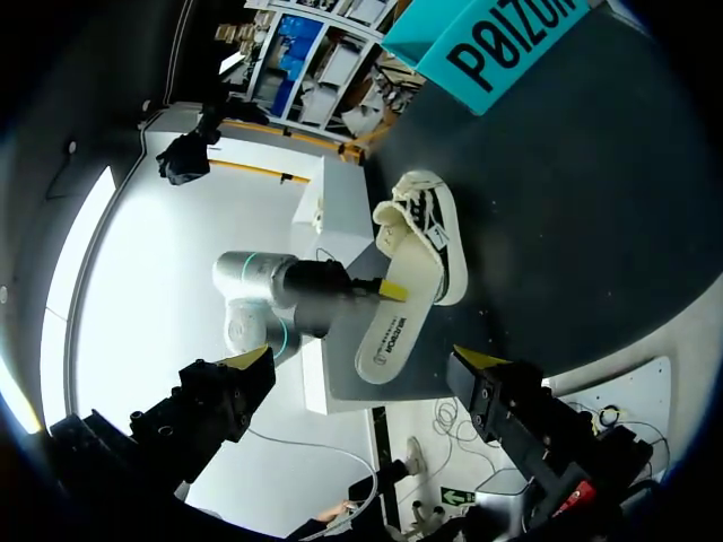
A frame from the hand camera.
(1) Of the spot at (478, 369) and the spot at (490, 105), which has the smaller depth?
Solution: The spot at (478, 369)
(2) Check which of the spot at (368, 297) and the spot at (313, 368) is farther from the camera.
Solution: The spot at (313, 368)
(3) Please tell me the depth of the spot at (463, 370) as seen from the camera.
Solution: About 3.3 inches
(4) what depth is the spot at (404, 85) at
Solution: About 51.5 inches
